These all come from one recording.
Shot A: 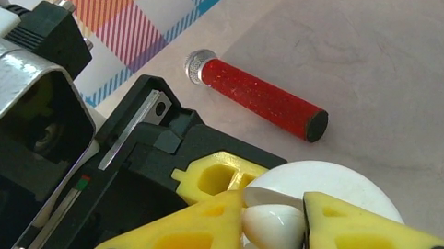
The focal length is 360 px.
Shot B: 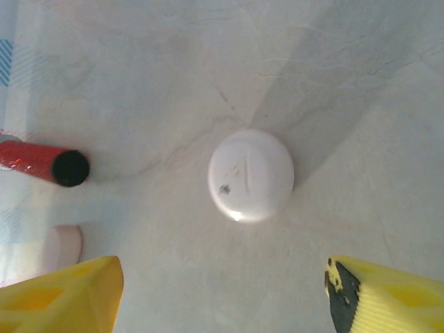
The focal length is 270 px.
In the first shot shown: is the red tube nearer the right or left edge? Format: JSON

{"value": "right"}

